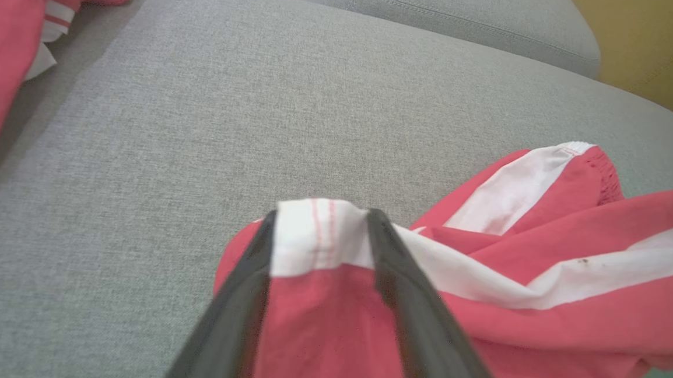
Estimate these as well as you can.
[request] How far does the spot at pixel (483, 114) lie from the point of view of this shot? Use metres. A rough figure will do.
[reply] 0.25 m
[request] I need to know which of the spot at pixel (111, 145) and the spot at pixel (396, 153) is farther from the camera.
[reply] the spot at pixel (396, 153)
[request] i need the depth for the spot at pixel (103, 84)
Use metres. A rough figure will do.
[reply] 0.17 m
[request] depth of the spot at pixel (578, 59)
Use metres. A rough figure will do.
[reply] 0.52 m
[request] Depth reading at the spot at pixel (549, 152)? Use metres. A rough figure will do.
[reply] 0.20 m
